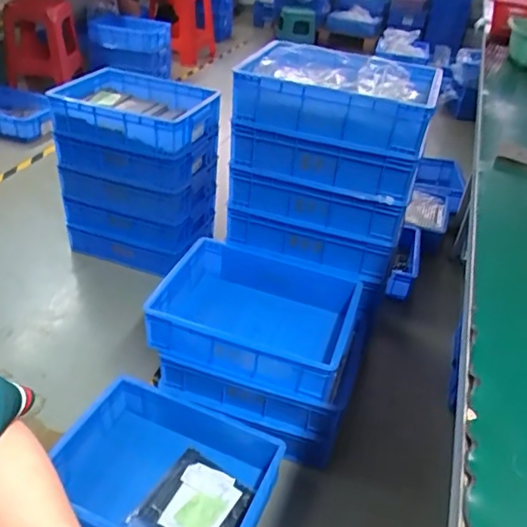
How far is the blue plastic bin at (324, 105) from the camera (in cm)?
113.0
